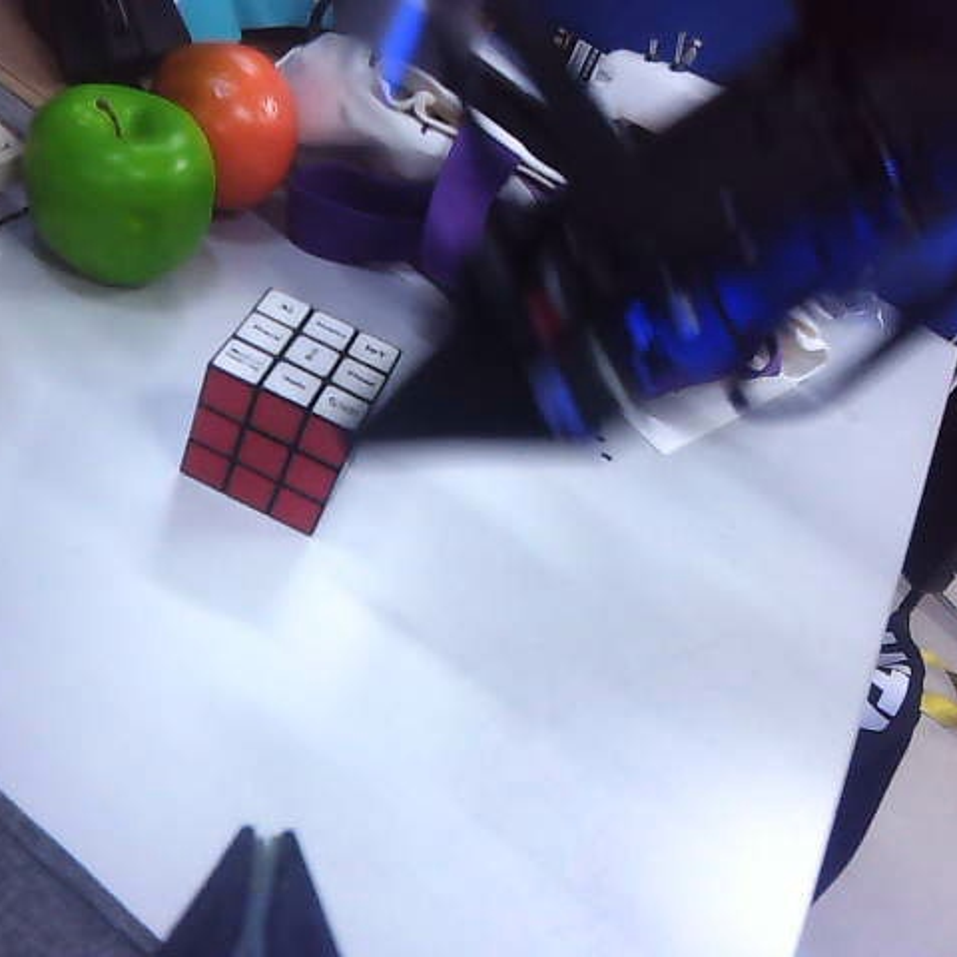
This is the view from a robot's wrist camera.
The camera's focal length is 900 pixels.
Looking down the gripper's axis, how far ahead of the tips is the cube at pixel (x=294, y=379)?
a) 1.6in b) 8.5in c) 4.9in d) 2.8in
b) 8.5in
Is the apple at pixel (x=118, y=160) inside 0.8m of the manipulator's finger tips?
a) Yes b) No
a) Yes
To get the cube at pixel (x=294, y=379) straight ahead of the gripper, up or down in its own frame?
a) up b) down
b) down
